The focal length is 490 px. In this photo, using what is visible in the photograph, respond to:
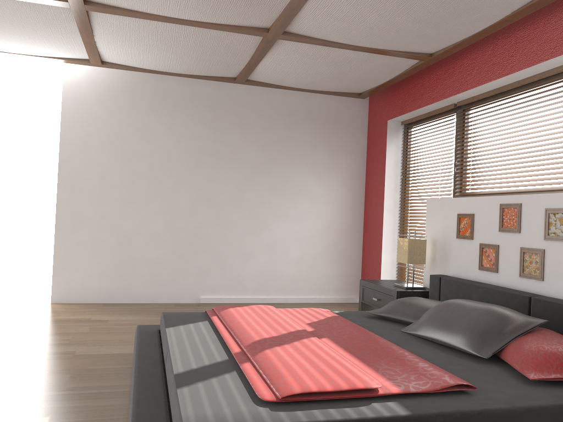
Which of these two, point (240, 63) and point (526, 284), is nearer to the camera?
point (526, 284)

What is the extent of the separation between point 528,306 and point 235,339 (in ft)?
5.83

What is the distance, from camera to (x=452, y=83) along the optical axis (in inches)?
168

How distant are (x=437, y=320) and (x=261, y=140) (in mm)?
3292

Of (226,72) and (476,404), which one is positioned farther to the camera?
(226,72)

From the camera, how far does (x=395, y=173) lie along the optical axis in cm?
542

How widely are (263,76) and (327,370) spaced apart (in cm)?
349

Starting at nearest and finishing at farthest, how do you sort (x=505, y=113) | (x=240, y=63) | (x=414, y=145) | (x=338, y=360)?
(x=338, y=360) < (x=505, y=113) < (x=240, y=63) < (x=414, y=145)

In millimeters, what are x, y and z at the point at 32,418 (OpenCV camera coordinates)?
(-1136, 947, 2225)

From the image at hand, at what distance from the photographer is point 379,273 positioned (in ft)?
17.7

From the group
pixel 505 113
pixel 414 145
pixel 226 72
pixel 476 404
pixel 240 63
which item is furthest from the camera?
pixel 414 145

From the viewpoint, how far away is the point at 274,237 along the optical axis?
5553 millimetres

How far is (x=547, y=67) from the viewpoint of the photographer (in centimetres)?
340

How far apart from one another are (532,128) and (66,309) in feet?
14.2

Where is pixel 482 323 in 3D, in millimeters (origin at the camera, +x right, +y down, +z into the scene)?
(1031, 580, 2502)

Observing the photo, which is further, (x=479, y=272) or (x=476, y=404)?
(x=479, y=272)

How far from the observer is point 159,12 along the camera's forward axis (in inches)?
134

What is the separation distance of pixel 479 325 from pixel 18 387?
244cm

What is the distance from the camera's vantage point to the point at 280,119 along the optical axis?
557 cm

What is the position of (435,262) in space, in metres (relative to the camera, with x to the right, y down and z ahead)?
(1.33, 0.45, 4.21)

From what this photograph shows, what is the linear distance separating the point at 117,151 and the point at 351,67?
254 cm

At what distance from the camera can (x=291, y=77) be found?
4712 mm

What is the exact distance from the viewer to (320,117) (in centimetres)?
571
